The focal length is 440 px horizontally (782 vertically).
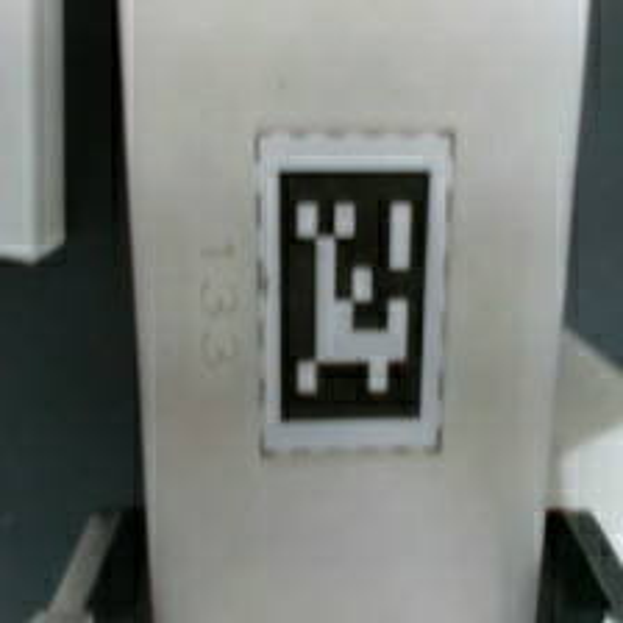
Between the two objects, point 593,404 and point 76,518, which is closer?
point 593,404

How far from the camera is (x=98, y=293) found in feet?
0.34

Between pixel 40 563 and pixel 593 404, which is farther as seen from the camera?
pixel 40 563

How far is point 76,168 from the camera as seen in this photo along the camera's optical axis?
100 millimetres

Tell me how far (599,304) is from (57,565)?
144mm

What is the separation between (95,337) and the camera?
10.6 cm

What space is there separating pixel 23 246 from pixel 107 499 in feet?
0.14

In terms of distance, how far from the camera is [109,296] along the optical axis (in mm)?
105

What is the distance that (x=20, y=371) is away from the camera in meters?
0.11

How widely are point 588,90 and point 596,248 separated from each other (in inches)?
0.88

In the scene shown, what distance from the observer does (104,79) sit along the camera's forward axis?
98 millimetres

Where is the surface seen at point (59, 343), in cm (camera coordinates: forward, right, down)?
(10.6, -6.1, 0.5)

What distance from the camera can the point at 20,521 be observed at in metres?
0.11

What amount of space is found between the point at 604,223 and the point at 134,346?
11.7 cm

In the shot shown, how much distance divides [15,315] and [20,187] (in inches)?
0.99

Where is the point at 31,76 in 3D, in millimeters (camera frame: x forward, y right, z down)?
(85, -55, -25)

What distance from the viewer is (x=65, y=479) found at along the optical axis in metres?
0.11

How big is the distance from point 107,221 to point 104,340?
1.6 cm

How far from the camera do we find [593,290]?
0.11 m

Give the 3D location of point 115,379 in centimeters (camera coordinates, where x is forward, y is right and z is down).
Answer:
(10.8, -4.9, 1.0)
